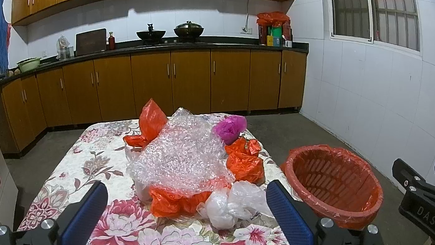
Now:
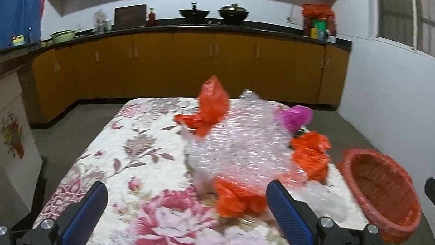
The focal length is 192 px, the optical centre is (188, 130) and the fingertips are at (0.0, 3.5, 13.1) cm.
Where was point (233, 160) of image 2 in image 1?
[164, 170]
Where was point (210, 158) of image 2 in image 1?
[144, 170]
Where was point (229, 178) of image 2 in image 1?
[160, 185]
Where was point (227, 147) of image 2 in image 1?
[159, 159]
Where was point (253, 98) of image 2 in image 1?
[186, 114]
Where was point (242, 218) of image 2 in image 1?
[178, 218]
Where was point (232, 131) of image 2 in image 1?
[164, 146]
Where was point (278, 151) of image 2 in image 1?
[208, 159]
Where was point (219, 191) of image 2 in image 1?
[153, 196]
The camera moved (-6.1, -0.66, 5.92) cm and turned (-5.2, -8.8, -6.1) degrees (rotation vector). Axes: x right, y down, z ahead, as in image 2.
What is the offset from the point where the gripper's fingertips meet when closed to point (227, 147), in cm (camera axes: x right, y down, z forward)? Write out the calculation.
Same point in image 1: (159, 159)
Lens distortion: small
Without the rotation = (159, 159) rotated by (5.2, 8.8, 6.1) degrees = (187, 140)
Shift in x = 187 − 227 = -40 px
Pixels from centre = 187 − 188 = -1 px
Depth = (focal length × move right − pixels from centre × move ahead) ÷ shift = (192 × (-6.1) − (-1) × 5.92) ÷ (-40) = (-1171.2 − (-5.92)) ÷ (-40) = -1165.28 ÷ (-40) = 29.1 cm
Right of the camera = (x − centre x) × depth ÷ focal length = (227 − 188) × 29.1 ÷ 192 = 5.9 cm
Down from the camera = (y − centre y) × depth ÷ focal length = (147 − 130) × 29.1 ÷ 192 = 2.6 cm
Offset = (right, down, depth) − fingertips = (5.9, 2.6, 29.1) − (0.0, 3.5, 13.1) = (5.9, -0.9, 16.0) cm
Between the fingers? no
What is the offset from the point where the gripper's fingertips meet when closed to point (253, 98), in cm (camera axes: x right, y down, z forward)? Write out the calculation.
Same point in image 1: (186, 114)
Lens distortion: too large to triangulate
Depth ≈ 34.4 cm
Right of the camera ≈ 12.4 cm
Down from the camera ≈ -6.0 cm
Offset = (right, down, depth) − fingertips = (12.4, -6.0, 34.4) − (0.0, 3.5, 13.1) = (12.4, -9.5, 21.3) cm
Between the fingers? no
